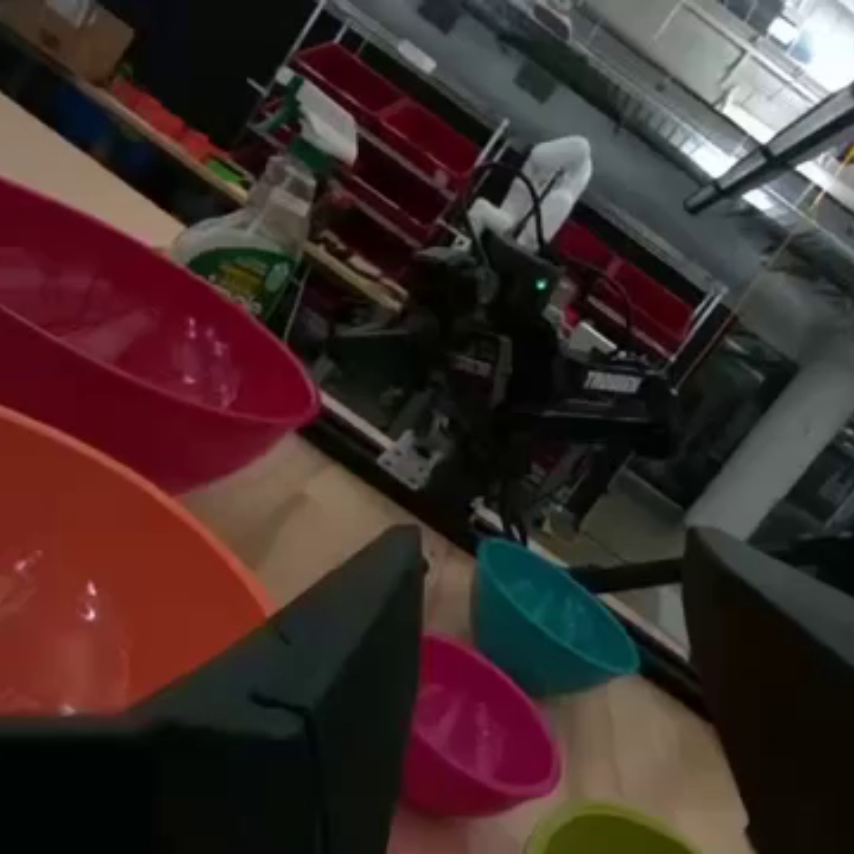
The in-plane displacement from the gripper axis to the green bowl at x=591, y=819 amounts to 0.030 m right and 0.219 m down.
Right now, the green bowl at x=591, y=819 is 0.275 m from the gripper tips.
